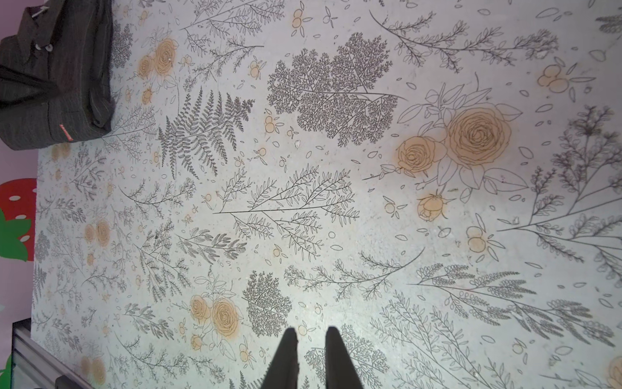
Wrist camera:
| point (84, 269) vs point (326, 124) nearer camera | point (326, 124) |
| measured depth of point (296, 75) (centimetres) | 24.8 |
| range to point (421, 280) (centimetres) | 19.5 |
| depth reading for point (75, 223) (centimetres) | 43.2 |
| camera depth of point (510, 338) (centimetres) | 17.0 |
